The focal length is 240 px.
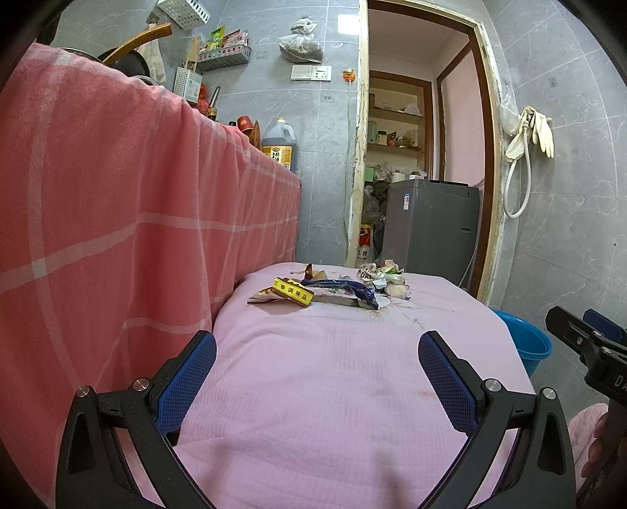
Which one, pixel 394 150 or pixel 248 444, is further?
pixel 394 150

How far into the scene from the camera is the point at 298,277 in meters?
0.447

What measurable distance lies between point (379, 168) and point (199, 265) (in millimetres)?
2111

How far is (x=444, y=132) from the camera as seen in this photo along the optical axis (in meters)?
1.694

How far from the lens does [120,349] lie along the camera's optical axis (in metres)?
0.161

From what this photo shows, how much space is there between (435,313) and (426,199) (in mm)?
1096

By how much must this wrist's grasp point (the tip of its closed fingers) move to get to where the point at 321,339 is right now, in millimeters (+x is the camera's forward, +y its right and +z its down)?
(129, 7, 49)

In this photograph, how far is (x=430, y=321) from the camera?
302mm

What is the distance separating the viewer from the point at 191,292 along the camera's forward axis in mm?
212

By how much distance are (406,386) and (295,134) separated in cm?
93.6

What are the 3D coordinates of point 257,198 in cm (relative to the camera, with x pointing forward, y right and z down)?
(40.9, -10.3, -11.7)

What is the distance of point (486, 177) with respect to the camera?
93.3cm

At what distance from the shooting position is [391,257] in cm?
158.6

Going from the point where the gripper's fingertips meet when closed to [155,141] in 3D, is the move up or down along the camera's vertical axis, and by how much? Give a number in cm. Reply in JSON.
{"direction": "up", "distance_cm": 13.0}

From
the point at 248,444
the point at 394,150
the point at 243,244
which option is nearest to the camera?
the point at 248,444

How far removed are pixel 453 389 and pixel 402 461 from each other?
9.9cm

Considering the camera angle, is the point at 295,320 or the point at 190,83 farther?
the point at 190,83

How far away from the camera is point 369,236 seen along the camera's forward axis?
185.8cm

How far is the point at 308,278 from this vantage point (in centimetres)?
40.2

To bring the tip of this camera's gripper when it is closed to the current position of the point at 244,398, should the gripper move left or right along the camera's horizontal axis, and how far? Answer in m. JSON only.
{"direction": "left", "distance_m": 0.059}

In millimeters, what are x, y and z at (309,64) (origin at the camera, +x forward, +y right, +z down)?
(766, -25, -857)

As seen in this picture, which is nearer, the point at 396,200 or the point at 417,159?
the point at 396,200

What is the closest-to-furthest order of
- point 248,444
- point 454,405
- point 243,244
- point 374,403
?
point 454,405 → point 248,444 → point 374,403 → point 243,244

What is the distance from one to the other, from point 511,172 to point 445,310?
84.8cm

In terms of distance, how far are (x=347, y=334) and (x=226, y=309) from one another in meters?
0.168

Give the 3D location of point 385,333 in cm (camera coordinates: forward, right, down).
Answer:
(27.4, 8.4, 8.3)

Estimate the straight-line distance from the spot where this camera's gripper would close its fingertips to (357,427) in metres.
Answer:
0.096
